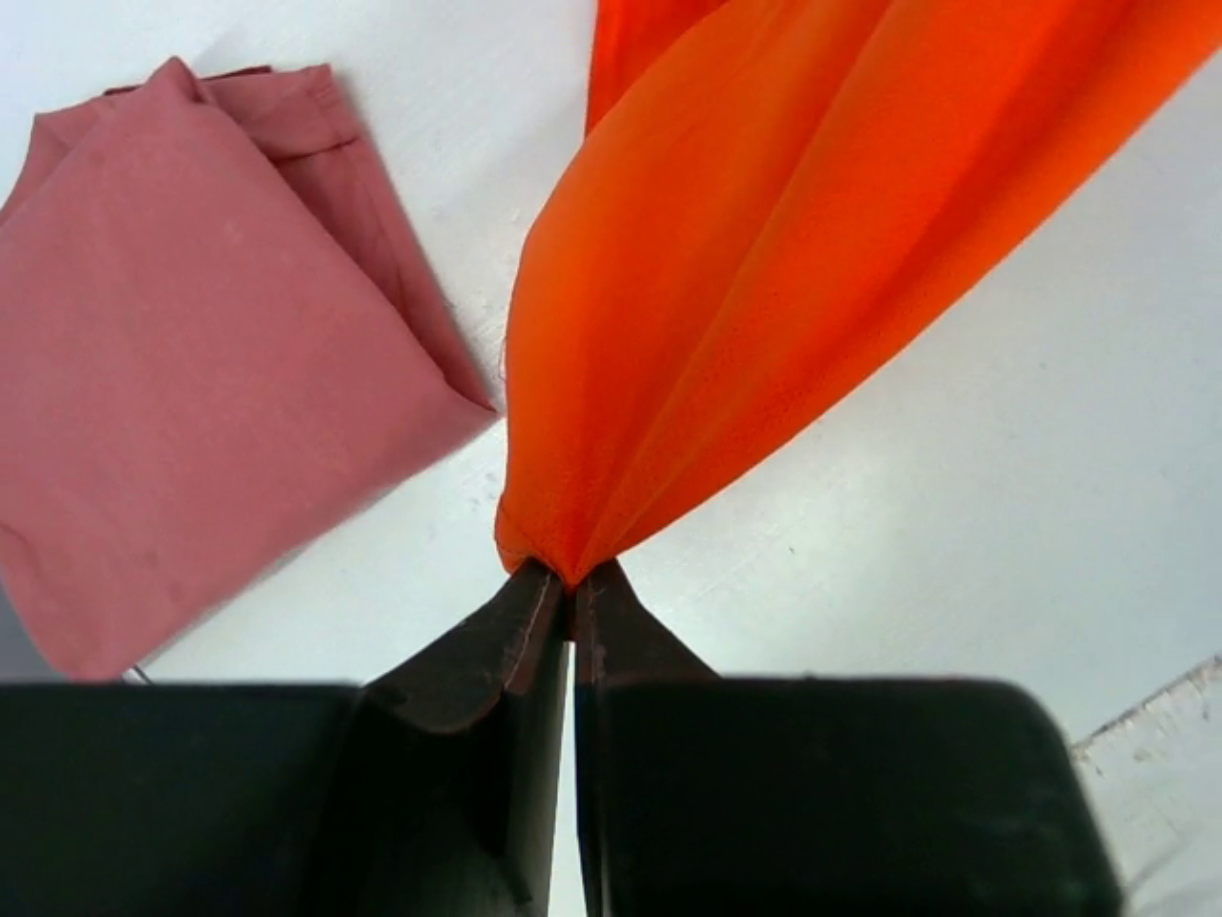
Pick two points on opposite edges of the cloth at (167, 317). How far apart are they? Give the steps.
Real size ≈ 22.4 cm
Endpoints: (72, 110), (277, 558)
Apparent size = √((277 − 72)² + (558 − 110)²) = 493 px
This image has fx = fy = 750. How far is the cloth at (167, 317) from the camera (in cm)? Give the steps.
Distance from the camera = focal length × real size ÷ apparent size = 750 × 22.4 ÷ 493 = 34.1 cm
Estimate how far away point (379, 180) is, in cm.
37.8
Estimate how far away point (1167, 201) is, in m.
0.369
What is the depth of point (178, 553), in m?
0.373
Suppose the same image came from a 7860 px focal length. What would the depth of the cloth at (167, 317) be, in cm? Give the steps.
Distance from the camera = focal length × real size ÷ apparent size = 7860 × 22.4 ÷ 493 = 357.1 cm
